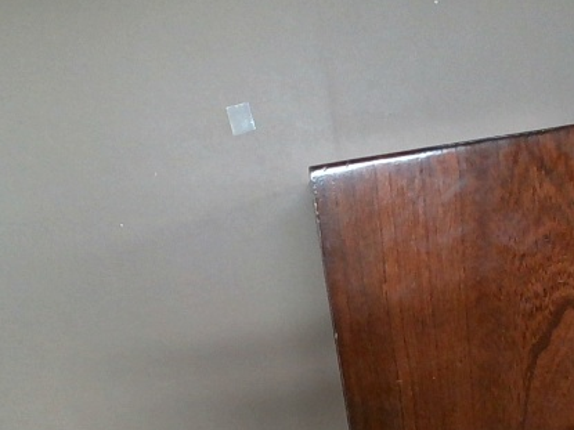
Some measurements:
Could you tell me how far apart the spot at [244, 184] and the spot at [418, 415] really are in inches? 11.8
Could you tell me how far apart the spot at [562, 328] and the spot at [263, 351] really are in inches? 12.1
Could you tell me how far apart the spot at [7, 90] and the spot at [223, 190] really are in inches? 9.6
